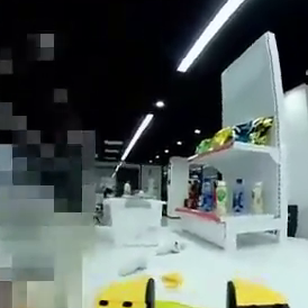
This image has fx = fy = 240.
I'd like the distance from the camera to the spot at pixel (232,237). Measure in inches. 41.0
I'd like the distance from the camera to the spot at pixel (290,285). Measure in inches. 20.9
I'd like the distance from the camera to the spot at pixel (247,11). Measure in inches. 84.5
I'd like the distance from the camera to the spot at pixel (272,217). Measure in inches. 43.7
I'd like the distance from the camera to the spot at pixel (95,245). Measure in inches. 43.9
